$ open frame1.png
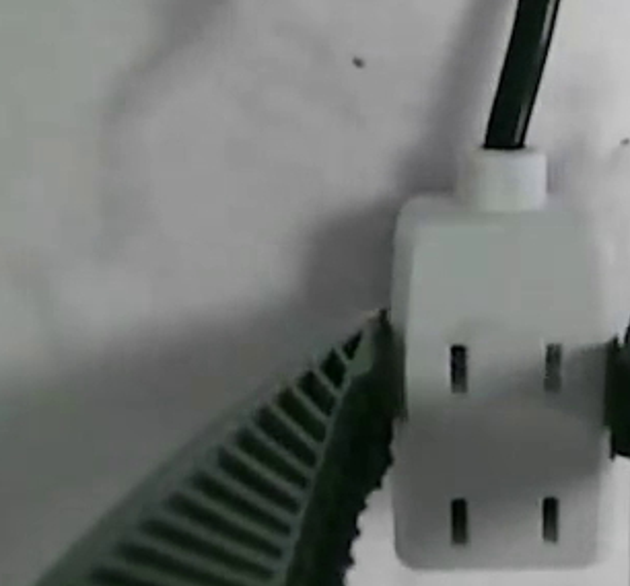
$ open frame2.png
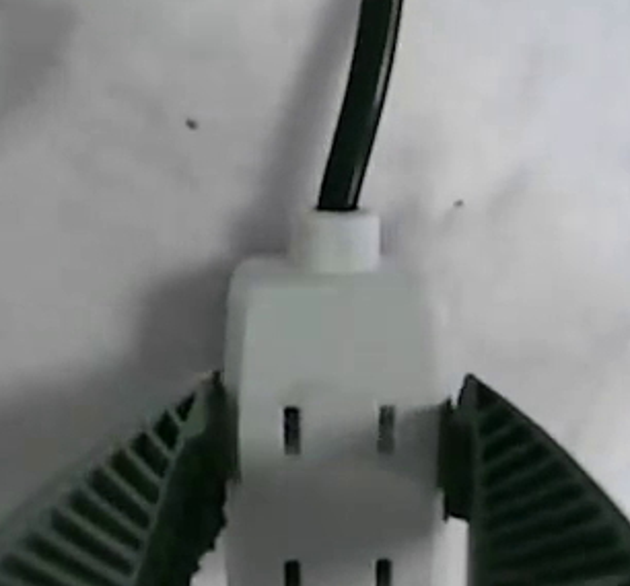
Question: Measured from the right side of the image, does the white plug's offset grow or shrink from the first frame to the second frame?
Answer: grow

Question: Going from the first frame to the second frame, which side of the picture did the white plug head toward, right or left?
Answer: left

